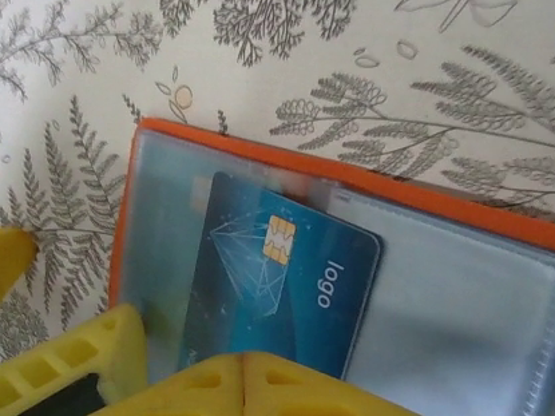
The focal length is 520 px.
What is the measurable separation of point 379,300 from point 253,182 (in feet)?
0.150

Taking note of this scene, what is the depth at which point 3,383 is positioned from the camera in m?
0.129

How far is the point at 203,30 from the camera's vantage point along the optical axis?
15.9 centimetres

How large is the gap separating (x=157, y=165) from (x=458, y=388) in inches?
4.21

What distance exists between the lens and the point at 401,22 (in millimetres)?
127

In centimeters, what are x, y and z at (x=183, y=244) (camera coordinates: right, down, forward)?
(-2.9, 1.1, 16.1)

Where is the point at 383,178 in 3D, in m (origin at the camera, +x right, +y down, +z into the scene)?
(0.026, -0.007, 0.131)

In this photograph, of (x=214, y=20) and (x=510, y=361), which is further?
(x=214, y=20)

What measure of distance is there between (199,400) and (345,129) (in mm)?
84

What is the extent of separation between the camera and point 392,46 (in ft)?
0.423

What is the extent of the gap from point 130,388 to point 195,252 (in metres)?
0.043

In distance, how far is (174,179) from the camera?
0.535ft

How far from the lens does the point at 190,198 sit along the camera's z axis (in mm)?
159

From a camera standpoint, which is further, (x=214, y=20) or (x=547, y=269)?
(x=214, y=20)

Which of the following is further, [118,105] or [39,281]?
[39,281]

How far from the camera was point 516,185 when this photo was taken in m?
0.118

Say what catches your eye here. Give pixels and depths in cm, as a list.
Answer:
- blue credit card [280,274]: 14.1 cm
- sleeve [474,328]: 11.5 cm

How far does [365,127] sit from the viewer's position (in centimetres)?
13.4
